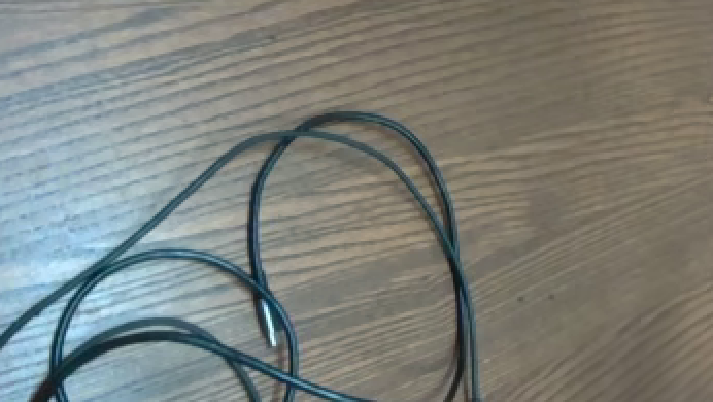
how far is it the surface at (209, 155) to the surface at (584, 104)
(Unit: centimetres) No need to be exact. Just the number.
33
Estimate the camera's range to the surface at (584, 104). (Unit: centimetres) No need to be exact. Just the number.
56
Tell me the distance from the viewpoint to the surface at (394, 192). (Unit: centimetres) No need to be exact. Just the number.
44
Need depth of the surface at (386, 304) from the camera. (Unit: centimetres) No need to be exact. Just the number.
42
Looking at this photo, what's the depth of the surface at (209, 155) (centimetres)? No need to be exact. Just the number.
38
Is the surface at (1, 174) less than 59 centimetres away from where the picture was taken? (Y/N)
Y.
